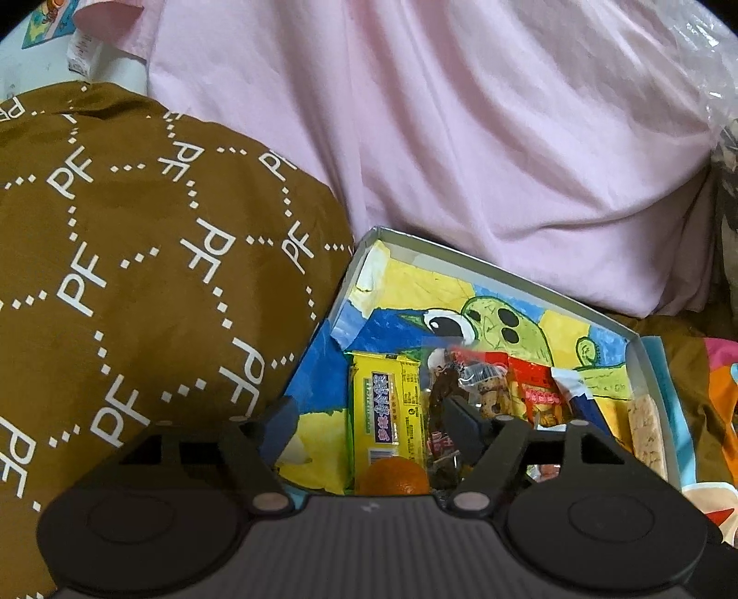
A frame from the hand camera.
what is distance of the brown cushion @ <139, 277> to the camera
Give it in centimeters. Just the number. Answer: 14.6
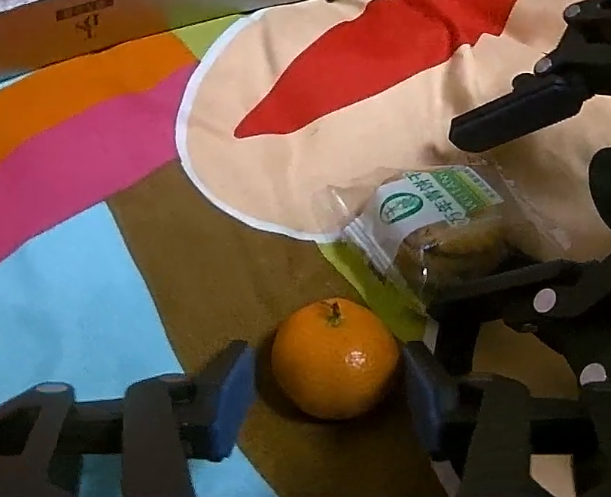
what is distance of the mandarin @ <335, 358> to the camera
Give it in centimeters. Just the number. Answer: 15.0
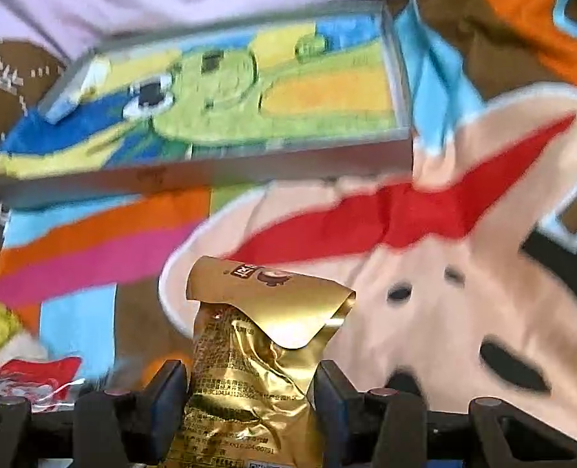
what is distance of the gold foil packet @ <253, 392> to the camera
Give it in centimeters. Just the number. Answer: 12.6
